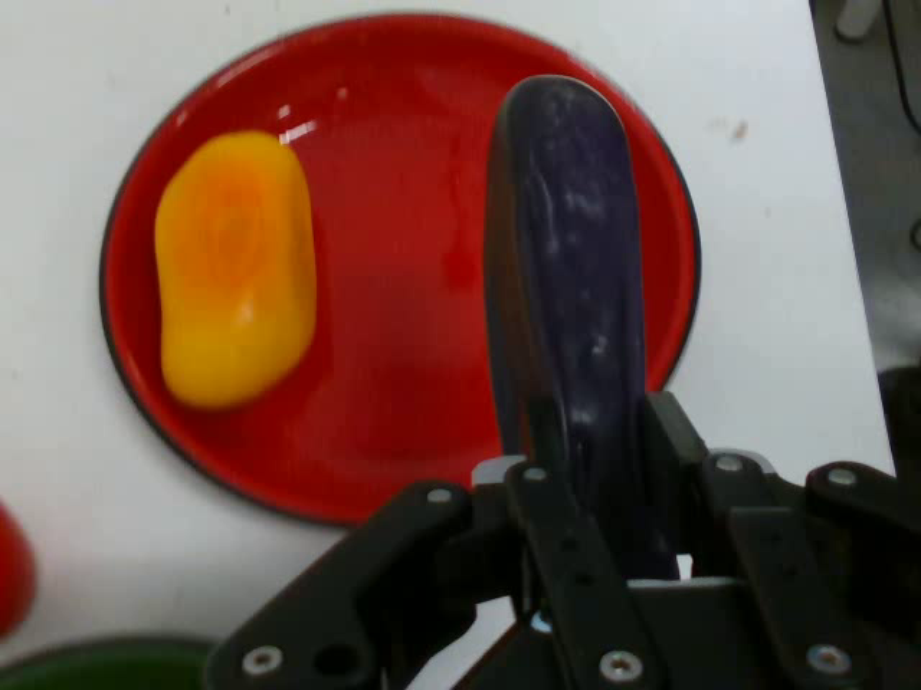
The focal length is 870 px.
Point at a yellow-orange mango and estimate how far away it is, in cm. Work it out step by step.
Pixel: (233, 266)
Opposite edges: (157, 275), (315, 265)
Span in pixels = √((315 - 157)² + (275 - 265)²) = 158 px
Physical span ≈ 6.2 cm
Distance = focal length × physical span / span in pixels = 870 × 6.2 / 158 = 34.1 cm
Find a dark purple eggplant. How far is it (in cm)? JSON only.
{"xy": [569, 272], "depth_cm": 19.6}
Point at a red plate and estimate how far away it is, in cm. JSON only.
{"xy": [403, 390], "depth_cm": 37.0}
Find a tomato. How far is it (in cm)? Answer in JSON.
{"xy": [13, 568], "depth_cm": 31.2}
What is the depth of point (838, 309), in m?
0.380
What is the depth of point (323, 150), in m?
0.420
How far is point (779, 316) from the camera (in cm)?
38.0
